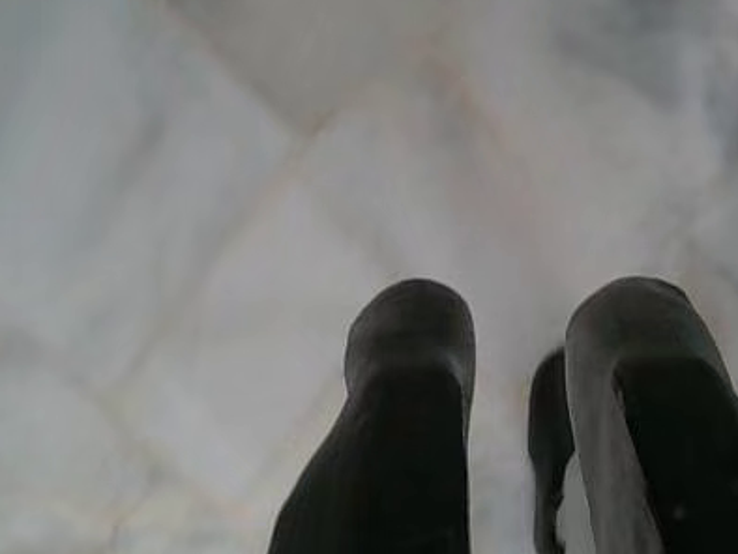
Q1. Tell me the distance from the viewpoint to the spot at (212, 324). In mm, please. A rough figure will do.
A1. 638

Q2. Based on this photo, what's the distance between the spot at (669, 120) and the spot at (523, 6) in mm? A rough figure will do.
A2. 153

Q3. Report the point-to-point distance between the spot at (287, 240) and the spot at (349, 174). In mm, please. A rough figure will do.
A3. 74

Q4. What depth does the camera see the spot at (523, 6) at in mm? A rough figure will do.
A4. 603

